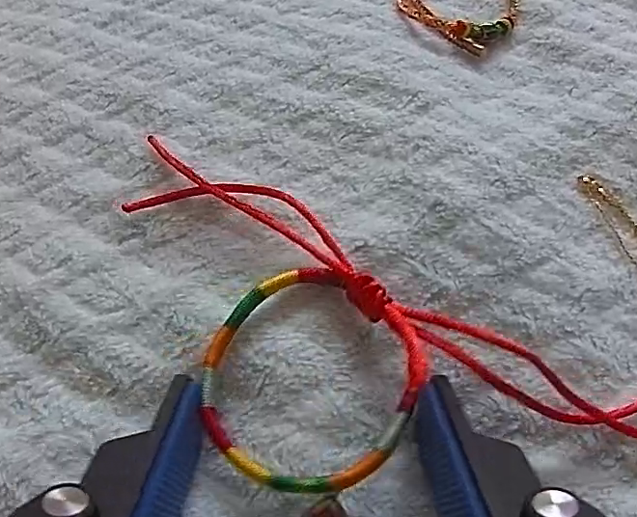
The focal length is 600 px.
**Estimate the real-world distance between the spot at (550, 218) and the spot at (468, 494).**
8.7 cm

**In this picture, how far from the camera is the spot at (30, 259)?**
14.6 cm

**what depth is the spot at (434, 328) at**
13.0 cm

